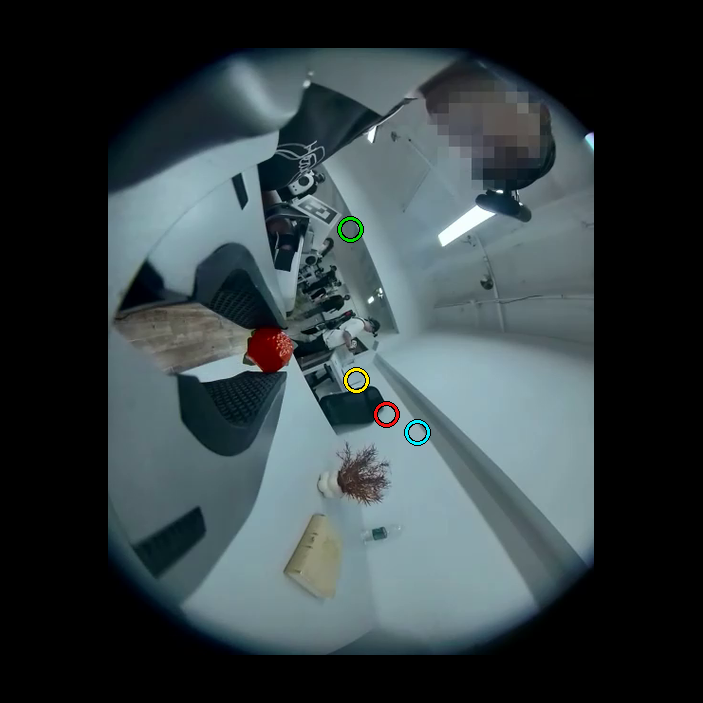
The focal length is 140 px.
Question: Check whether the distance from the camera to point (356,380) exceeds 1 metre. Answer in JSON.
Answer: {"estimate": true}

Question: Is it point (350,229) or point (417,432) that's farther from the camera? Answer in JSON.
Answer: {"estimate": "point (350,229)"}

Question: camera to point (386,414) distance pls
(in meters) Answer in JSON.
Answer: {"estimate_m": 1.34}

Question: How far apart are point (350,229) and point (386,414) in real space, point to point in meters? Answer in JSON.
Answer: {"estimate_m": 5.14}

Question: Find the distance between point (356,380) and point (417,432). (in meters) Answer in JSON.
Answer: {"estimate_m": 1.41}

